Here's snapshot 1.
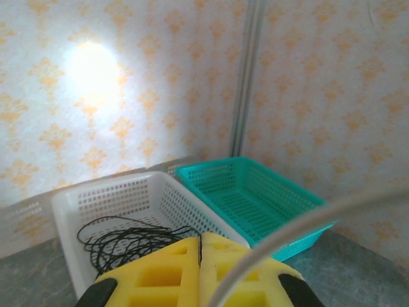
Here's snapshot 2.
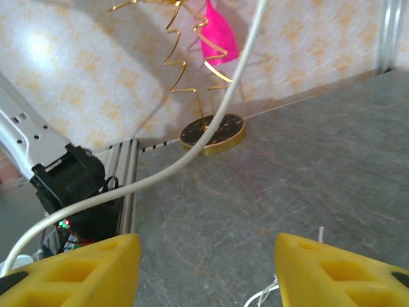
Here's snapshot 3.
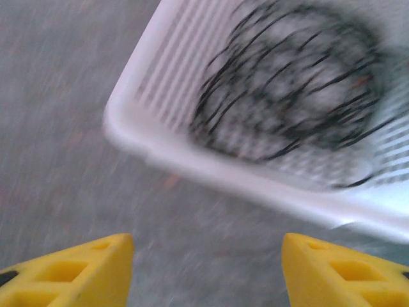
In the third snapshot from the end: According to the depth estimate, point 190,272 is seven centimetres from the camera.
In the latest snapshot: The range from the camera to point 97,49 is forty-one centimetres.
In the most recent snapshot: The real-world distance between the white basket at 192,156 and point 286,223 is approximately thirteen centimetres.
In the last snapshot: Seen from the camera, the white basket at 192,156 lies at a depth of eighteen centimetres.
